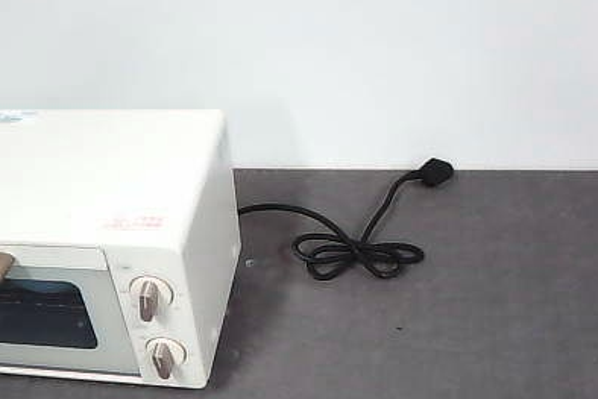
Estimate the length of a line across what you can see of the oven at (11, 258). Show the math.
Real size ~ 25.9 cm
Edge pixels: (11, 372), (13, 111)
Apparent size = sqrt((13 - 11)**2 + (372 - 111)**2) = 261 px
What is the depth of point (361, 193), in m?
0.89
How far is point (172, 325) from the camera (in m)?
0.59
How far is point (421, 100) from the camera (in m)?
0.84
